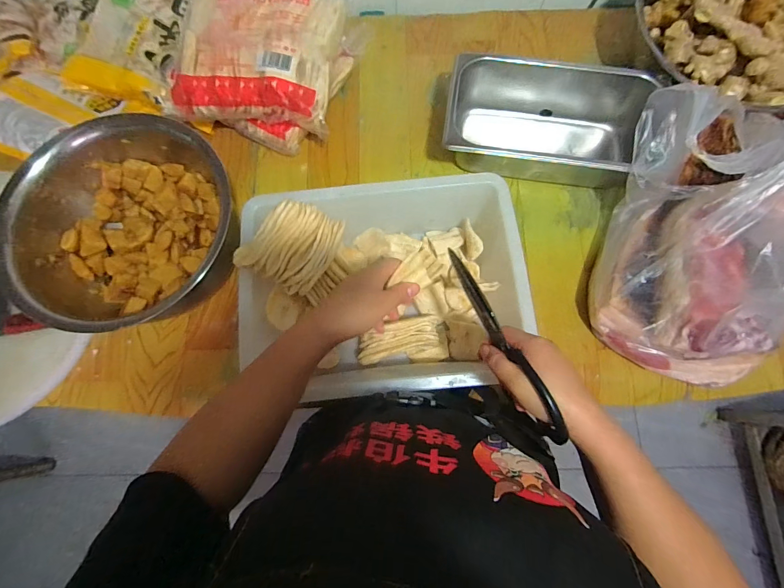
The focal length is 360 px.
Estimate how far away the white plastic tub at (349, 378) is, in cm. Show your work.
Opposite edges: (238, 293), (532, 293)
Physical size ≈ 40.6 cm
Size in pixels = 532 - 238 = 294 px
Distance = focal length × physical size / size in pixels = 360 × 40.6 / 294 = 49.7 cm
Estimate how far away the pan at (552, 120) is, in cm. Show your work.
Opposite edges: (445, 111), (634, 134)
Physical size ≈ 31.3 cm
Size in pixels = √((634 - 445)² + (134 - 111)²) = 190 px
Distance = focal length × physical size / size in pixels = 360 × 31.3 / 190 = 59.3 cm
